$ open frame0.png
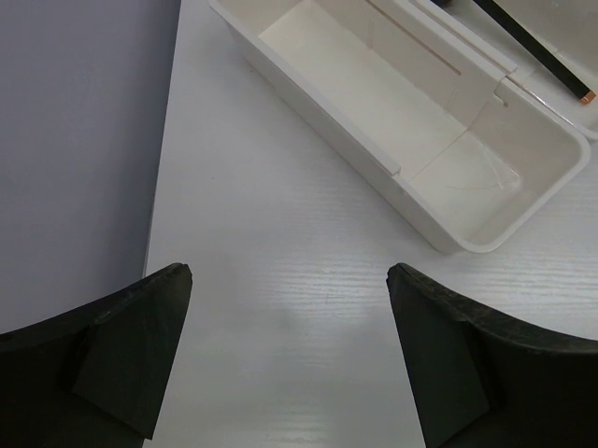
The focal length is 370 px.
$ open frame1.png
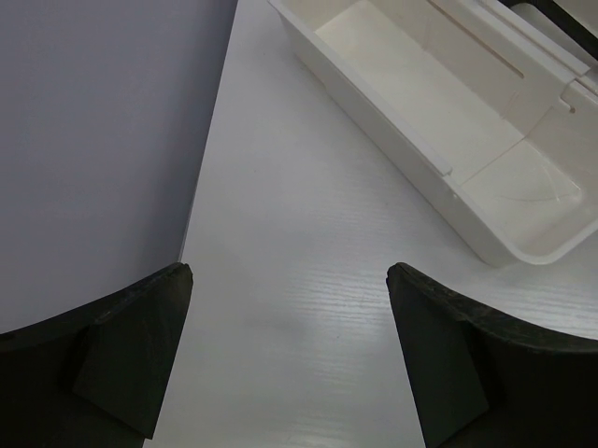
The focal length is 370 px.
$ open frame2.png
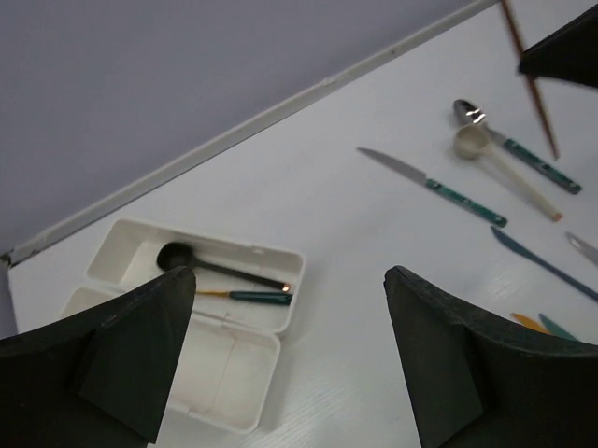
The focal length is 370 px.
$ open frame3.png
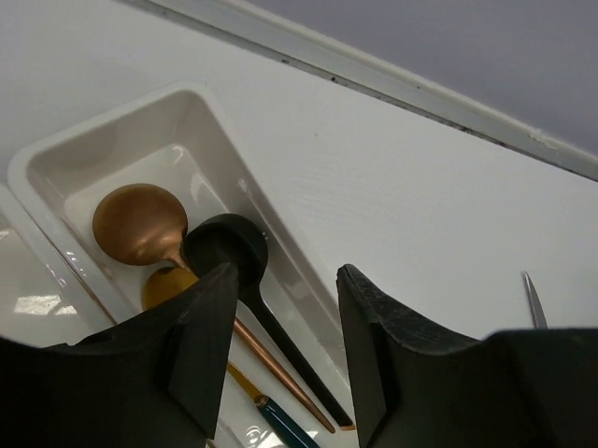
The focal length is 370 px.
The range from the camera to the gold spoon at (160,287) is 8.0 inches.
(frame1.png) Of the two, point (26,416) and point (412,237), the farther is point (412,237).
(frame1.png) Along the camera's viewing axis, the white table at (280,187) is 11.4 inches out.
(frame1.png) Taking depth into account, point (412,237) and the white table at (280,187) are 4.2 inches apart.
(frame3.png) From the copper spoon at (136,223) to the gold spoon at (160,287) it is 1.5 inches.
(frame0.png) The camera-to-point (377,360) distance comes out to 9.8 inches.
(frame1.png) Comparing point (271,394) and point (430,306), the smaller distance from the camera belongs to point (430,306).
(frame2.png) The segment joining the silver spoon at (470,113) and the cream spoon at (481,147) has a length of 2.4 inches.
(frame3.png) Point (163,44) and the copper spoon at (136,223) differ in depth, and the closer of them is the copper spoon at (136,223).
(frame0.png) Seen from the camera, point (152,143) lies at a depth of 12.5 inches.
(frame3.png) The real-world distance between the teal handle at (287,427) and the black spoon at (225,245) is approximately 4.9 inches.
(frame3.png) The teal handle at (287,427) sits 9.0 inches from the camera.
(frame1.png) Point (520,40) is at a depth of 8.6 inches.
